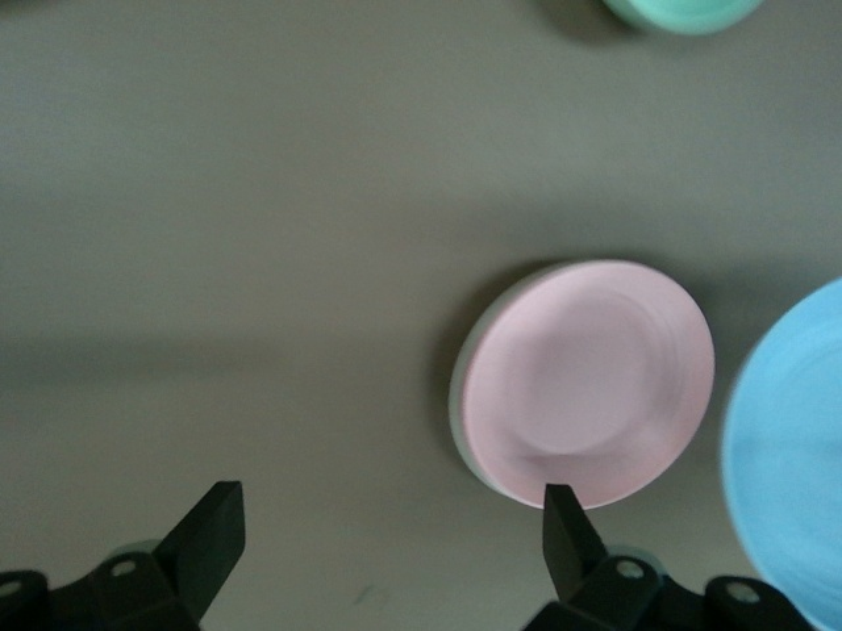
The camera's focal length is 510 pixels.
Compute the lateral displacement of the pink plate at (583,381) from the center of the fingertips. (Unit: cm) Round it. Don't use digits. right: thirteen centimetres
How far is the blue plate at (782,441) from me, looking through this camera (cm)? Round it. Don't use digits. forty centimetres
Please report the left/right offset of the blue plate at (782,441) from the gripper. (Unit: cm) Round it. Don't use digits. right: twenty-nine centimetres
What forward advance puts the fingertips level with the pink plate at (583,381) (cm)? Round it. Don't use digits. twenty-three centimetres
